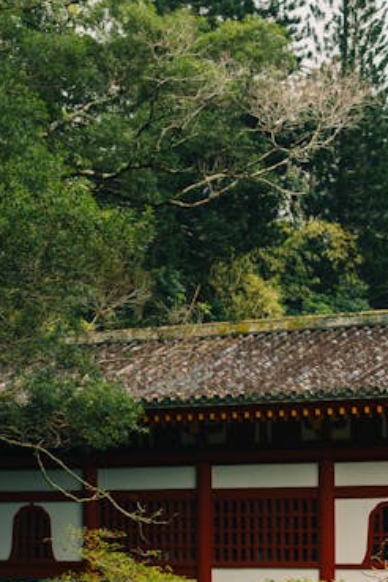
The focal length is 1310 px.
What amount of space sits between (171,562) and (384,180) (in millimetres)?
21477

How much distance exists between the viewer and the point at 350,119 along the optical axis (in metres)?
35.8

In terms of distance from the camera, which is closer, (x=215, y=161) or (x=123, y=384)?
(x=123, y=384)

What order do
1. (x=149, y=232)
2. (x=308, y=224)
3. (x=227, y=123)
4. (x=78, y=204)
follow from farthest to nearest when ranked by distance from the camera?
(x=308, y=224), (x=227, y=123), (x=149, y=232), (x=78, y=204)

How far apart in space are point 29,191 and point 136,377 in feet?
13.5

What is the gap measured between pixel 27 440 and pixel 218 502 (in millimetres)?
3016

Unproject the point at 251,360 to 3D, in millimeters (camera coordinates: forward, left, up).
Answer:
(20201, -882, -1064)

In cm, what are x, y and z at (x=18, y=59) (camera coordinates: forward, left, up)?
(2290, 303, 397)

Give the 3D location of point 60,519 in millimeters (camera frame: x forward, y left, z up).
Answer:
(20660, 2118, -3635)

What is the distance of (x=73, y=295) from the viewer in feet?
58.5

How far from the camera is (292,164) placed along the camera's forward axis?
1475 inches

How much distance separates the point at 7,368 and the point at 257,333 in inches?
197

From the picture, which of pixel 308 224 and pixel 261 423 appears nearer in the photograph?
pixel 261 423

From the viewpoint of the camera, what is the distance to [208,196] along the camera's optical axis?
3439cm

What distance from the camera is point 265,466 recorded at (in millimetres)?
19336

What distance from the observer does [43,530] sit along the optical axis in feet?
68.0

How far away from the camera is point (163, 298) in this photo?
34436 mm

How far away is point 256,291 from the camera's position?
35496mm

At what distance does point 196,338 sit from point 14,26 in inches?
228

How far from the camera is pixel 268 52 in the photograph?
33.9 m

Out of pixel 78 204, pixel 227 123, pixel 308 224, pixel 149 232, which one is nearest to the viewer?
pixel 78 204

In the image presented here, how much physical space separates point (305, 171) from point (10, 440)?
2376 cm

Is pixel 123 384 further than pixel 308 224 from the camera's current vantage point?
No
